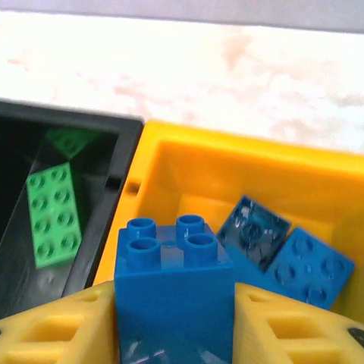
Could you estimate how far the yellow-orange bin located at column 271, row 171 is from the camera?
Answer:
137 millimetres
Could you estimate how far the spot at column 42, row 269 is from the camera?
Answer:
201 millimetres
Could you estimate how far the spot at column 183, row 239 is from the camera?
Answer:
90 millimetres
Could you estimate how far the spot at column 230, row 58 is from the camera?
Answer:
244 millimetres
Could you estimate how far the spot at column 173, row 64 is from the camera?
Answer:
249 millimetres
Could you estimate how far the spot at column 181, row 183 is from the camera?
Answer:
184 millimetres
